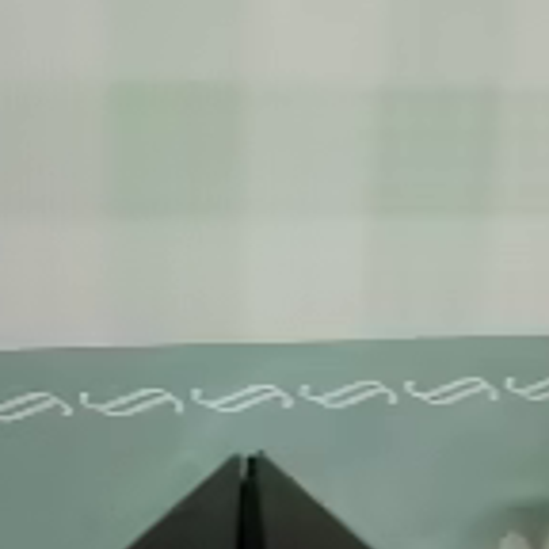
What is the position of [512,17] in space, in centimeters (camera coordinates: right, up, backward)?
(7.5, 8.2, -28.5)

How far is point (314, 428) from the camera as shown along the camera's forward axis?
317mm

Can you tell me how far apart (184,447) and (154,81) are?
127 mm

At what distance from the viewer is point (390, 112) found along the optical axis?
0.29m

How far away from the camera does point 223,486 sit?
17.3cm

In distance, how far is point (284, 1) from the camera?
10.62 inches

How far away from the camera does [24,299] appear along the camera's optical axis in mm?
282

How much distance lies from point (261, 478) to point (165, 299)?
124 mm

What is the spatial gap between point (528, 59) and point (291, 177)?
85mm

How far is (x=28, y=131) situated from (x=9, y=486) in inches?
4.85

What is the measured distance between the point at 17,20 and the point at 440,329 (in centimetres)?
17.5

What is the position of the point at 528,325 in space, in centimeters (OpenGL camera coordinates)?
(9.2, -1.9, -32.2)

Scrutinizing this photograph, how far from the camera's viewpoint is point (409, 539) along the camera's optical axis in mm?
334

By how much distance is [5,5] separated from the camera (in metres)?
0.25

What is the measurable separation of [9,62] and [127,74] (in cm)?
3.5

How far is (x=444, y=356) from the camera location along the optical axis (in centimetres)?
31.9

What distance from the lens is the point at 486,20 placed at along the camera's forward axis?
284 millimetres

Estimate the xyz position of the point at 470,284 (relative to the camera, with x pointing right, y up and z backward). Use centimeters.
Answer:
(6.9, -0.3, -31.3)
